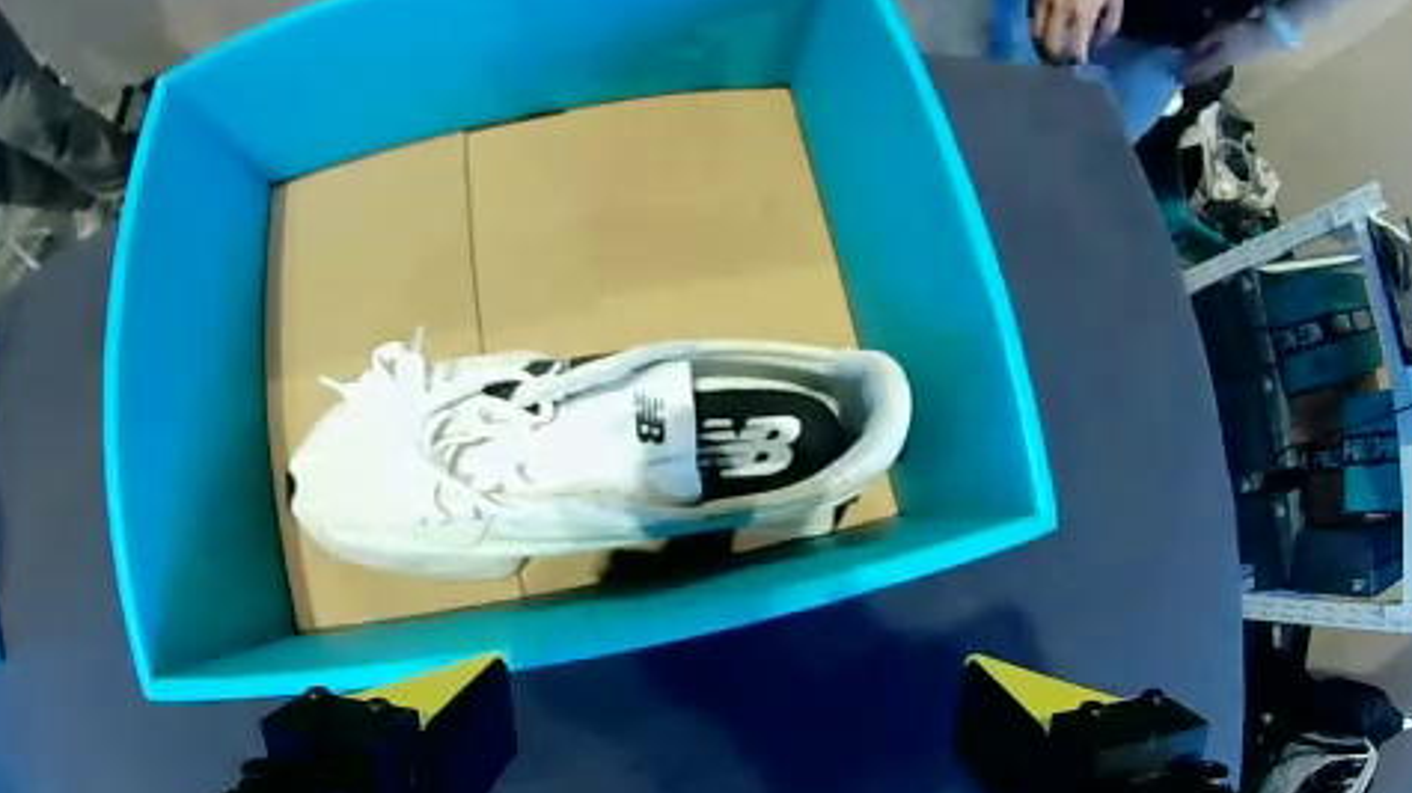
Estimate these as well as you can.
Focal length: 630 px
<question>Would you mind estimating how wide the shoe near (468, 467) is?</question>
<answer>The shoe near (468, 467) is approximately 7.8 cm in width.</answer>
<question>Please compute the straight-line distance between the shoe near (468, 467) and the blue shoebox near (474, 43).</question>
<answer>Straight-line distance, the shoe near (468, 467) to the blue shoebox near (474, 43): 22.3 cm.</answer>
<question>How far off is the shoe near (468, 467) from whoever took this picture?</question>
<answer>The camera depth at the shoe near (468, 467) is 23.4 cm.</answer>
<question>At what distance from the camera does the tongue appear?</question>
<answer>The tongue is at a depth of 22.7 cm.</answer>
